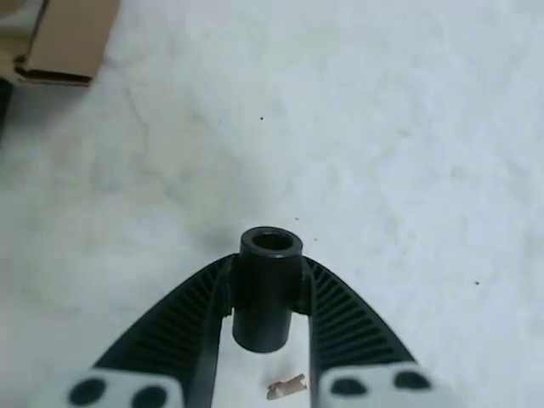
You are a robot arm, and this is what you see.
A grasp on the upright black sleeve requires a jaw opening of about 2.2 cm.
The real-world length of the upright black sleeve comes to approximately 4.0 cm.
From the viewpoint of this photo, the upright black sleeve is 11.2 cm away.
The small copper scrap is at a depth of 16.0 cm.
